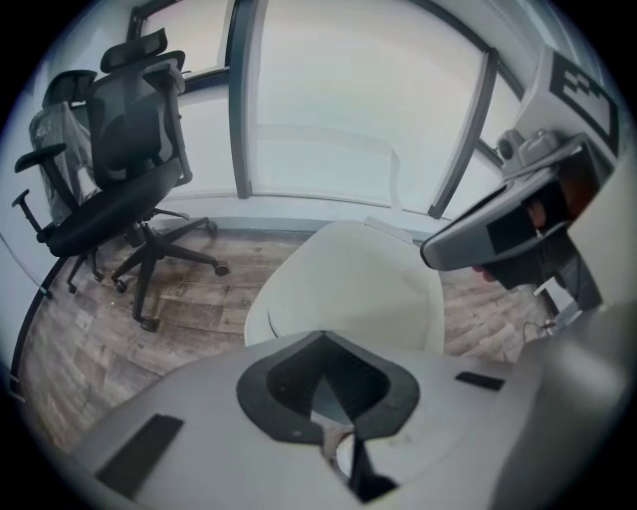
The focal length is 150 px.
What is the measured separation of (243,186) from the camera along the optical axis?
922 millimetres

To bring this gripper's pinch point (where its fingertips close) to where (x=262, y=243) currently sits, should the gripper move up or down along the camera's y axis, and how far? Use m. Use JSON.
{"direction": "up", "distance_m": 0.122}

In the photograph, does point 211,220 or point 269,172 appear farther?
point 269,172

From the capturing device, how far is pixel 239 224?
0.846 m

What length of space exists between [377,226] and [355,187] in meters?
0.972

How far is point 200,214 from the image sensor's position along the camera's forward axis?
2.614 ft

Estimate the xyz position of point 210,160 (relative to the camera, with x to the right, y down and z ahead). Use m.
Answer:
(-0.777, -0.682, 0.831)

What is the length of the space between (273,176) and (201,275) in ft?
2.626

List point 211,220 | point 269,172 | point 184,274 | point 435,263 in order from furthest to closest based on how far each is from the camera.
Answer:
point 269,172, point 211,220, point 184,274, point 435,263

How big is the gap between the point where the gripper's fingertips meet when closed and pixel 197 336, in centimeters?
59.3

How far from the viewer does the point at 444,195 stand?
1054mm

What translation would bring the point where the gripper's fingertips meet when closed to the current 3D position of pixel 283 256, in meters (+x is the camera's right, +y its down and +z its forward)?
(-0.190, -0.051, 0.634)

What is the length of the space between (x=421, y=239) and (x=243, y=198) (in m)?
1.364

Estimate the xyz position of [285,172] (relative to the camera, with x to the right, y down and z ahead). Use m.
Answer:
(-0.242, -0.592, 0.976)

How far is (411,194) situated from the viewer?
1.130 m

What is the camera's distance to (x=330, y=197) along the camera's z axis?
110.8 centimetres

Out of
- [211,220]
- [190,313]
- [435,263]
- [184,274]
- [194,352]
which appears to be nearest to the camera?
[435,263]

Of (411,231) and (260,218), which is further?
(411,231)

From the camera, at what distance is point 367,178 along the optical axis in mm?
1035

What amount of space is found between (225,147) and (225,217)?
19.98 inches

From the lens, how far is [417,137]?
0.803m

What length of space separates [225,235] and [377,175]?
3.716ft

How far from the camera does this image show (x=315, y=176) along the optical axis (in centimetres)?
101.3

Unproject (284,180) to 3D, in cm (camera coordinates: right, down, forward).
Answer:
(-25.6, -54.9, 101.6)

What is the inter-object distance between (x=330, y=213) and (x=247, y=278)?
63.3 centimetres

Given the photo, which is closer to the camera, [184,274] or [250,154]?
[184,274]

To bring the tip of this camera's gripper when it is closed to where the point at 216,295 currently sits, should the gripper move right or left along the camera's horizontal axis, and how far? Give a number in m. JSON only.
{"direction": "left", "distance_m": 0.432}
